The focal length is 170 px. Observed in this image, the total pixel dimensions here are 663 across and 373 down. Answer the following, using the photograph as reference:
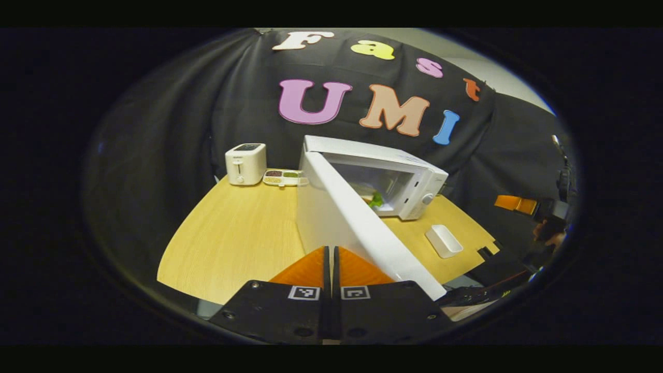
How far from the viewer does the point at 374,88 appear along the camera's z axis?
625 mm

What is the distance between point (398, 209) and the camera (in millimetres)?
529

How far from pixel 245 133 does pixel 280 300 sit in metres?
0.789

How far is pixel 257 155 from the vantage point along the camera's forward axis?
546mm

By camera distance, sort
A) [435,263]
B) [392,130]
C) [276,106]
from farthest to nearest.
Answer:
[392,130] → [276,106] → [435,263]

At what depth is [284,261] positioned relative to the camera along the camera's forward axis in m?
0.304

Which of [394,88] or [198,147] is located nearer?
[198,147]

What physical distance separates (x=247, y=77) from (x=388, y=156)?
726mm

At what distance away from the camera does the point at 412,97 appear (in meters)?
0.659

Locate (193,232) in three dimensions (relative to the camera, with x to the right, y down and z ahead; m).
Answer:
(-0.333, 0.118, 0.286)

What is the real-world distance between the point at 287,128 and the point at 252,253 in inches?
24.30

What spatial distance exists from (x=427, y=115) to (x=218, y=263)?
1.077m

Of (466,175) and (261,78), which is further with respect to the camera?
(466,175)

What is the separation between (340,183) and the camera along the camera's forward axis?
0.209 m

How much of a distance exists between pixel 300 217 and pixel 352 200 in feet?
0.706

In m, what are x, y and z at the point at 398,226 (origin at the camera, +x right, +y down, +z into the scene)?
(0.229, 0.141, 0.514)

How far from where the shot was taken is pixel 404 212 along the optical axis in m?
0.515

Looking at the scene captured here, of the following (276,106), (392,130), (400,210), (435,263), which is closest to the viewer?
(435,263)

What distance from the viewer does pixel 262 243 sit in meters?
0.335

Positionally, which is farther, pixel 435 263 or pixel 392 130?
pixel 392 130

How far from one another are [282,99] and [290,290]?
0.775 metres

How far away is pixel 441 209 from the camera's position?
68.2cm

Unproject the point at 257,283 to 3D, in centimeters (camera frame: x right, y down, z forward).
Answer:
(-4.1, 6.0, 7.1)
